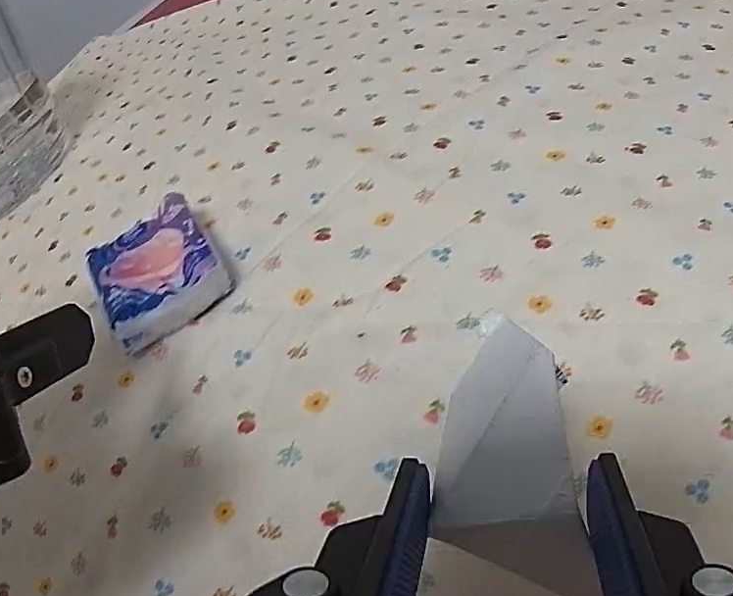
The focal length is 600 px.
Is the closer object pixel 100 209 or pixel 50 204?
pixel 100 209

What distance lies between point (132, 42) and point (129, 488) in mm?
498

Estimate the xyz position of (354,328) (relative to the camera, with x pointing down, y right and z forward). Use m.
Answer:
(0.011, -0.004, 0.214)

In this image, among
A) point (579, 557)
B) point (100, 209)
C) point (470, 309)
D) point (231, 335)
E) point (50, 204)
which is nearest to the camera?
point (579, 557)

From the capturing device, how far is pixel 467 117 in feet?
0.938

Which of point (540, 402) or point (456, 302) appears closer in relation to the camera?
point (540, 402)

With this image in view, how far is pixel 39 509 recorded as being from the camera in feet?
0.658

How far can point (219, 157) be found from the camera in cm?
32.2

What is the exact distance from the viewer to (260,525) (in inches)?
6.87

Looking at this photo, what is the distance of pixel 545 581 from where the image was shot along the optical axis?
0.119m

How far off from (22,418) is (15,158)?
8.37 inches

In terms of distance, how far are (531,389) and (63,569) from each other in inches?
6.94

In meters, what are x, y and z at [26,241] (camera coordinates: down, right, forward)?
(-0.035, -0.215, 0.333)

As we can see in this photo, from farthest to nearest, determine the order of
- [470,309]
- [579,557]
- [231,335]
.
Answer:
1. [231,335]
2. [470,309]
3. [579,557]

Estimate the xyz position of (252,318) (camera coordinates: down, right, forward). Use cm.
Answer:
(0.8, -4.5, 23.2)

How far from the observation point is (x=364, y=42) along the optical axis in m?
0.381

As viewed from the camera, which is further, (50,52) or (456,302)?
(50,52)

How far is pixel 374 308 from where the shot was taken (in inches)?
8.60

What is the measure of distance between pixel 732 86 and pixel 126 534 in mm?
344

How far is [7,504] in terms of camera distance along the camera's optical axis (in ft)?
0.677

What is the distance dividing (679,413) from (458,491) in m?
0.085

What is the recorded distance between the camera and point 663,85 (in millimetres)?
275

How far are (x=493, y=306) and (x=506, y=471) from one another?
0.322ft
